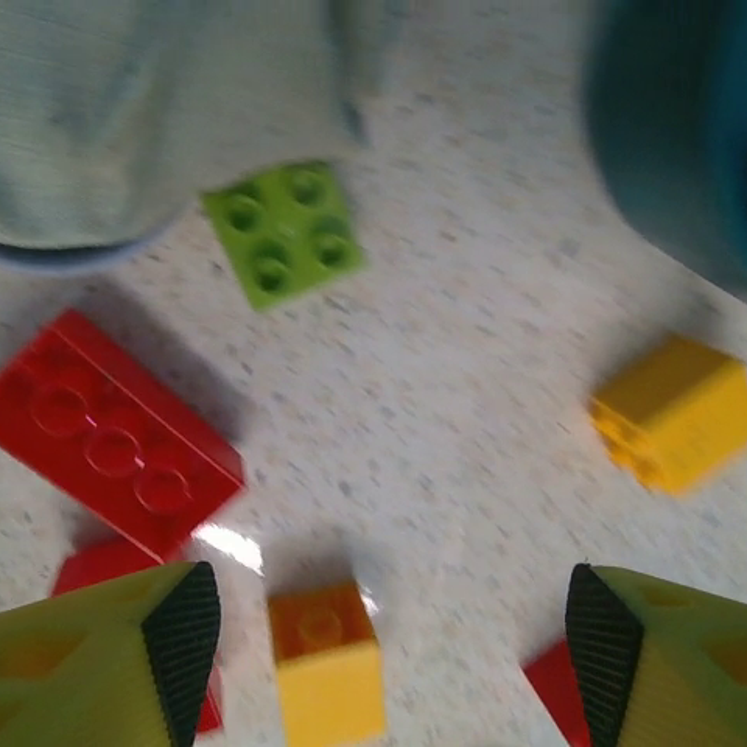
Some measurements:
### From the camera's view, is the red brick seen at <97, 431> positioned to the right of the gripper? Yes or no?
no

### which direction does the green lego seen at <285, 232> need to be dragged to reach the red brick seen at <97, 431>, right or left?
left

### Please indicate whether the gripper jaws are to the right or left of the small yellow lego seen at <327, 660> in the image.
right

### What vertical direction in the picture is the small yellow lego seen at <327, 660> from the green lego seen at <285, 232>, up or down?
down

### Does forward motion of 10 cm put the gripper's fingertips on the near side of the point level with the small yellow lego seen at <327, 660>? Yes or no?
no

### To get to the small yellow lego seen at <327, 660>, does the red brick seen at <97, 431> need to travel up or down in the frame?
down

